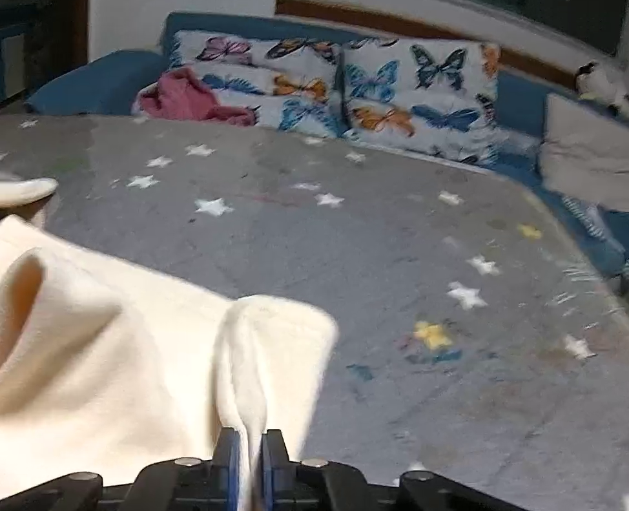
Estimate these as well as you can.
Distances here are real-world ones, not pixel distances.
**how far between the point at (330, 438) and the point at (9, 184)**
about 30.0 cm

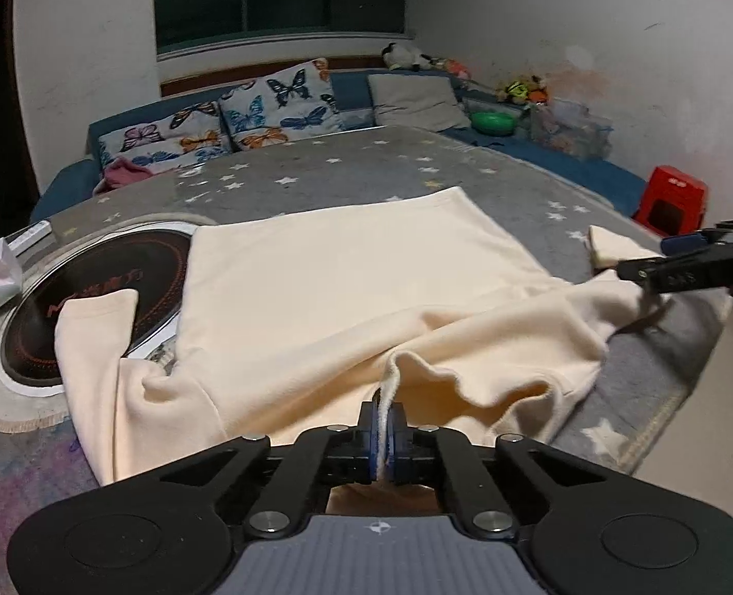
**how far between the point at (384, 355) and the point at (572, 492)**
about 13.7 cm

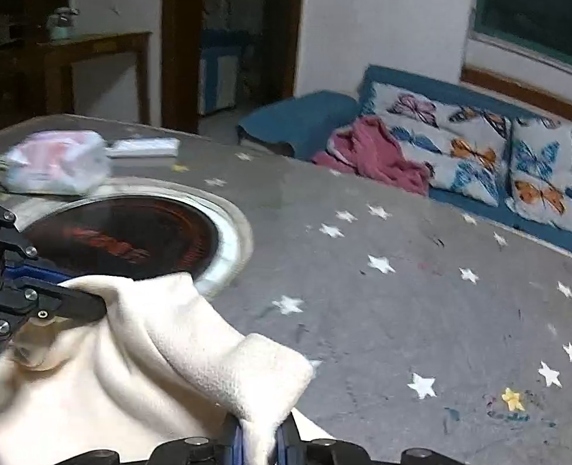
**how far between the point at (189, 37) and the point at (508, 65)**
about 182.7 cm

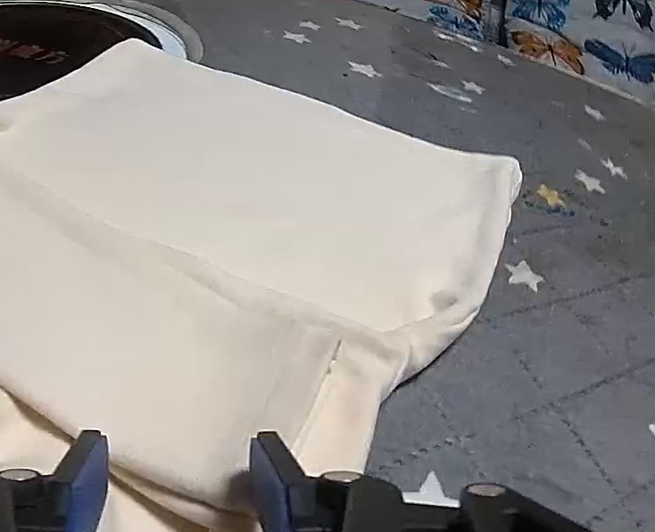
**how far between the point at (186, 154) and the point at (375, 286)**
about 12.8 cm

